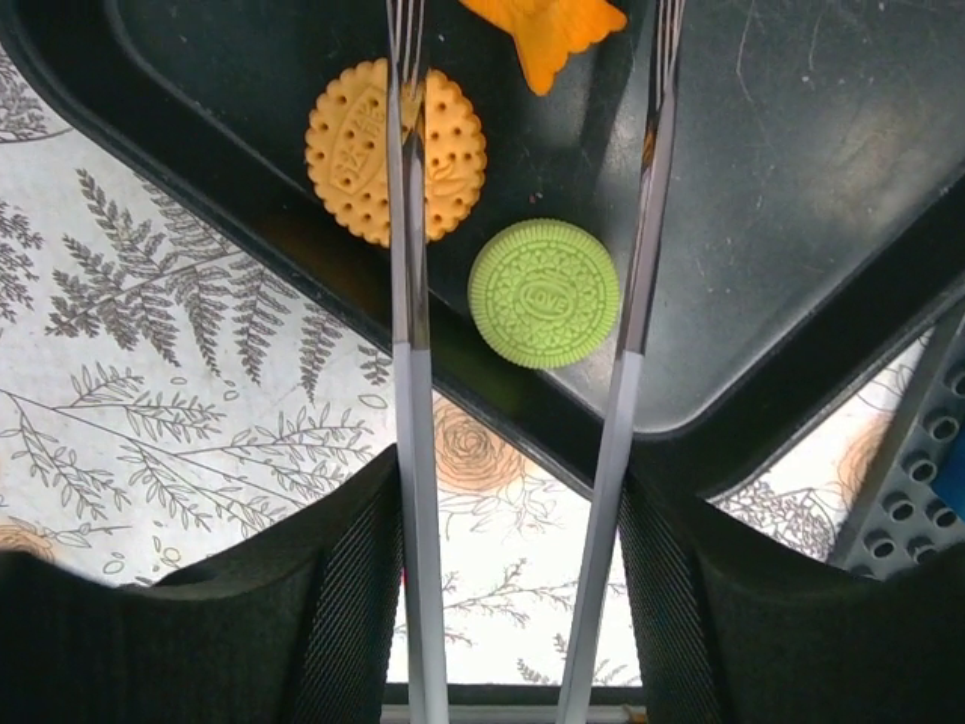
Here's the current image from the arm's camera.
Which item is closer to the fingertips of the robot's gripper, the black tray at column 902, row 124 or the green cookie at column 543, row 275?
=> The green cookie.
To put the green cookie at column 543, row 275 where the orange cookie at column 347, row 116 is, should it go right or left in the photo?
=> Left.
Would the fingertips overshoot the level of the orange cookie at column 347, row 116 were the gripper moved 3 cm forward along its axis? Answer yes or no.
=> No.
